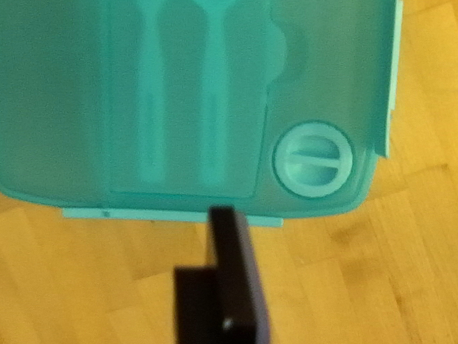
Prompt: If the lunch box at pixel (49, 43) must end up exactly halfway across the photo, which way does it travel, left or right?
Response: Right

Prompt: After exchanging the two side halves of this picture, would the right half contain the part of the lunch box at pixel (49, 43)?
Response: Yes

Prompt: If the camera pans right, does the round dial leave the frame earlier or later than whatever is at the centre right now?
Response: Later

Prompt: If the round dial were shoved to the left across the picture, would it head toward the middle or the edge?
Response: The middle

